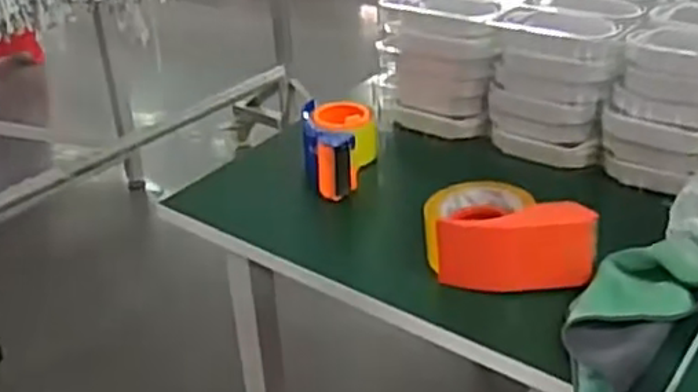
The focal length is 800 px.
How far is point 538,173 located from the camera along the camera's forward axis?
102.6 centimetres

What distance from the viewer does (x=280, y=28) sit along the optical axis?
238.3cm

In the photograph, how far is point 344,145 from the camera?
0.931 meters

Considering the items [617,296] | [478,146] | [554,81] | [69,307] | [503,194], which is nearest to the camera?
[617,296]

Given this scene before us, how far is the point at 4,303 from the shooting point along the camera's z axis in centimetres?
176.5

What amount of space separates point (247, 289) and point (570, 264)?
43.2 cm

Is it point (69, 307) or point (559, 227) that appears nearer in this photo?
point (559, 227)

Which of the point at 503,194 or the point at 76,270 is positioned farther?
the point at 76,270

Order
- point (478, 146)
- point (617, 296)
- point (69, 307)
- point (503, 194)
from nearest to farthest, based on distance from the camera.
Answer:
1. point (617, 296)
2. point (503, 194)
3. point (478, 146)
4. point (69, 307)

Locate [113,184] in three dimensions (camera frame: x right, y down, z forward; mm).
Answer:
(-725, -35, 2470)

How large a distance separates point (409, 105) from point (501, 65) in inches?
6.13

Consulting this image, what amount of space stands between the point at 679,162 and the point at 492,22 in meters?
0.271

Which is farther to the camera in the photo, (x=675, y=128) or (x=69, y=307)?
(x=69, y=307)

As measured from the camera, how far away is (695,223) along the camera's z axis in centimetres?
71.9

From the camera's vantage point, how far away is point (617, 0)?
1015mm

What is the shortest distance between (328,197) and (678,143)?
1.285ft

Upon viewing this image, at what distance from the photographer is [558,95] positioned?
3.114ft

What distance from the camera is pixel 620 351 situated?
0.686 meters

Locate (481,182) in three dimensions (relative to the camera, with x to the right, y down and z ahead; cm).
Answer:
(13.8, -1.5, 84.2)

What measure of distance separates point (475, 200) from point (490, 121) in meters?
0.222

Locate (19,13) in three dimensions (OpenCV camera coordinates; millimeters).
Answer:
(-687, -383, 1652)

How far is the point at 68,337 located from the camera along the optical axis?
5.961 feet

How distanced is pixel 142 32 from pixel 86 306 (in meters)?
1.038
